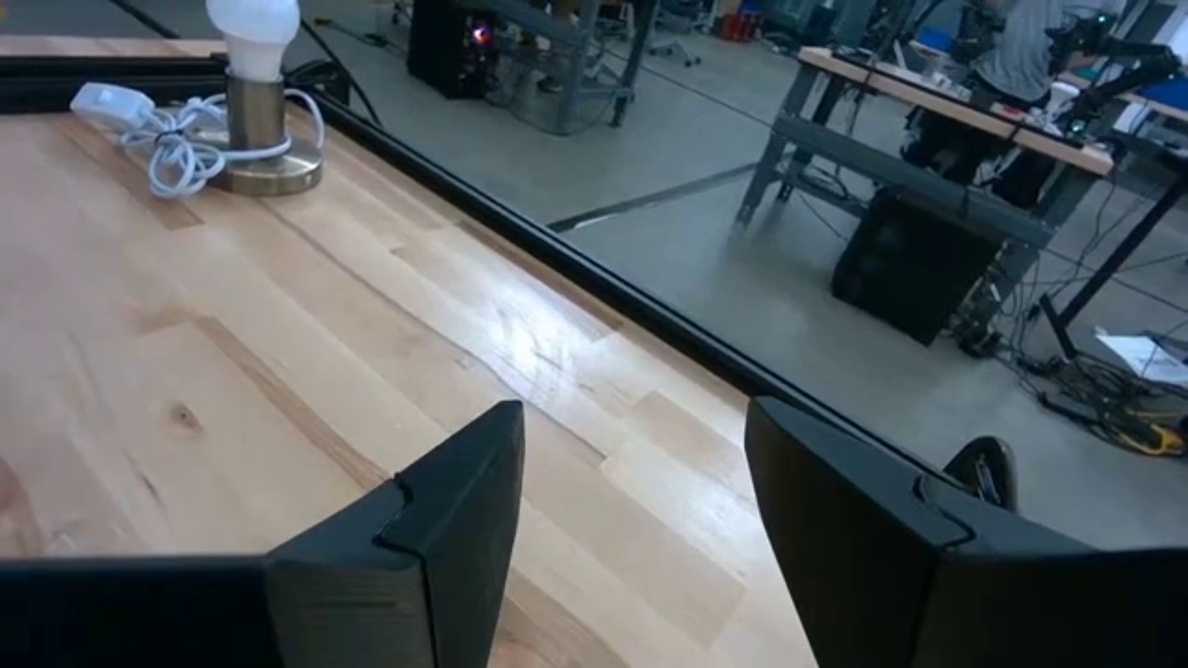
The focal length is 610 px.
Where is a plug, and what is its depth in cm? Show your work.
Pixel: (114, 104)
Opposite edges: (74, 97), (150, 116)
Size in the image = √((150 − 74)² + (116 − 97)²) = 78 px
Actual size ≈ 5.8 cm
Depth = focal length × actual size ÷ size in the image = 610 × 5.8 ÷ 78 = 45.4 cm
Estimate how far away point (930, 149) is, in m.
2.442
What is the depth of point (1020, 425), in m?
2.165
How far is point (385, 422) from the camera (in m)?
0.318
